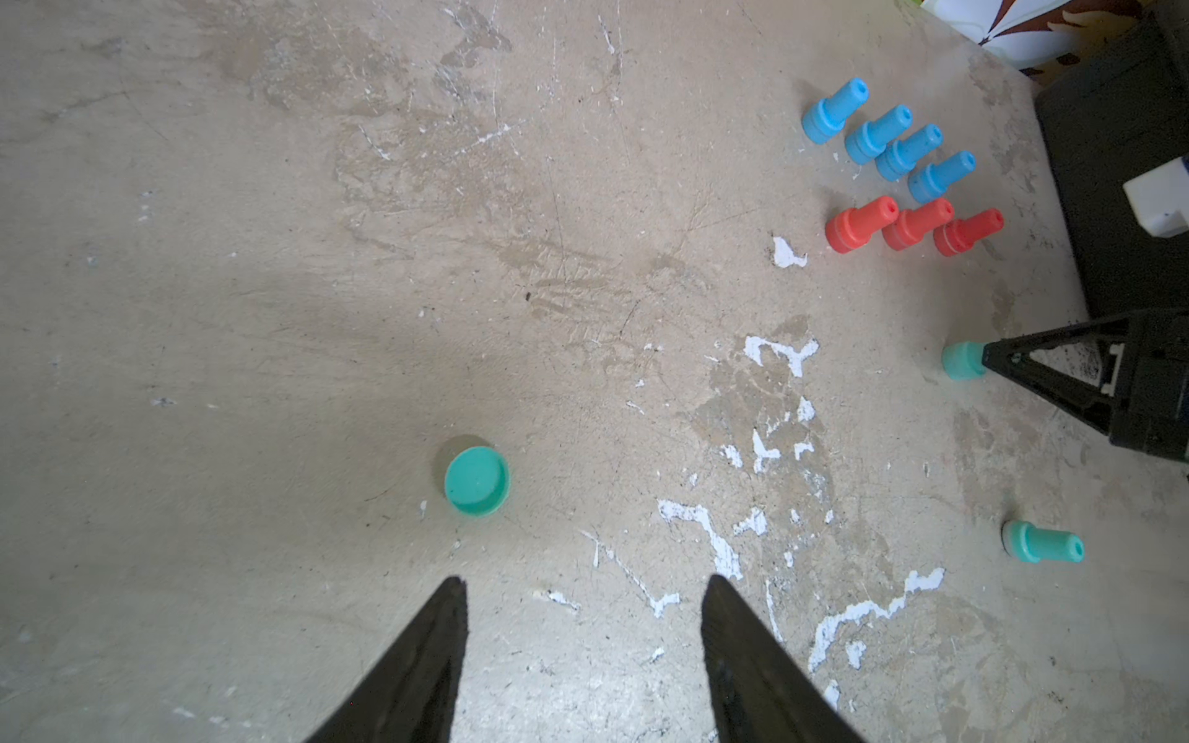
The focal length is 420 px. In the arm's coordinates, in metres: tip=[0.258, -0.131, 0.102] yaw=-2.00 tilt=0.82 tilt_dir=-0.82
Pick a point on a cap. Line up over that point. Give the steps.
Cap: pixel (478, 481)
Where the gripper would land: (508, 550)
Gap right in the picture ≈ -0.014 m
Gap up in the picture ≈ 0.026 m
Picture right, in the arm's axes = (cos(yaw), sin(yaw)) = (cos(-2.00), sin(-2.00)) = (-0.416, -0.909)
Picture up, in the arm's axes = (-sin(yaw), cos(yaw)) = (0.909, -0.416)
Move = gap right × picture right + gap up × picture up = -0.014 × (-0.416, -0.909) + 0.026 × (0.909, -0.416) = (0.029, 0.002) m
New position = tip + move = (0.258, -0.131) + (0.029, 0.002) = (0.287, -0.129) m
Length of the move = √(0.029² + 0.002²) = 0.029 m
Lined up already (within 0.02 m)? 0.029 ≥ 0.02, so no
